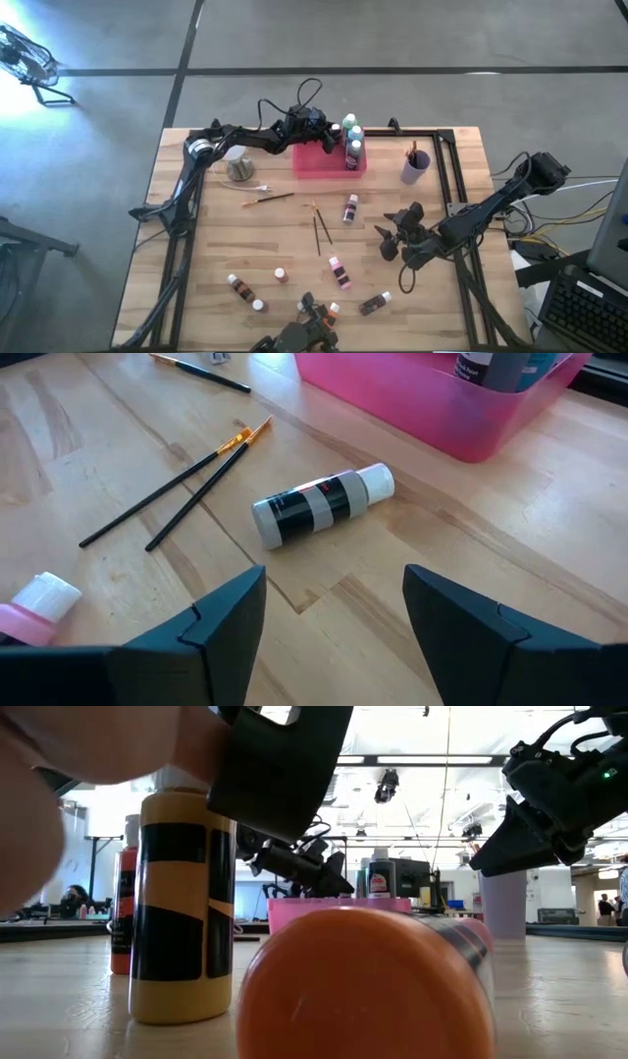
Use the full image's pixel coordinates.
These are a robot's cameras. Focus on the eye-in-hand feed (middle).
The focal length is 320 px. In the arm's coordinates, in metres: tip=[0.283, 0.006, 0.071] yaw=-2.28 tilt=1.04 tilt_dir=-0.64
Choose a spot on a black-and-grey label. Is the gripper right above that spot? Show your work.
Black-and-grey label: pixel (319, 505)
Where the gripper would land: (350, 656)
Offset right in the picture ≈ -0.014 m
Offset up in the picture ≈ 0.090 m
Picture right, in the arm's axes = (cos(yaw), sin(yaw)) = (cos(-2.28), sin(-2.28)) = (-0.651, -0.759)
Picture up, in the arm's axes = (-sin(yaw), cos(yaw)) = (0.759, -0.651)
Move = offset right × picture right + offset up × picture up = -0.014 × (-0.651, -0.759) + 0.090 × (0.759, -0.651) = (0.077, -0.048) m
New position = tip + move = (0.283, 0.006) + (0.077, -0.048) = (0.360, -0.042) m
Length of the move = √(0.077² + (-0.048)²) = 0.091 m
Lined up (within 0.02 m)? 0.091 ≥ 0.02, so no
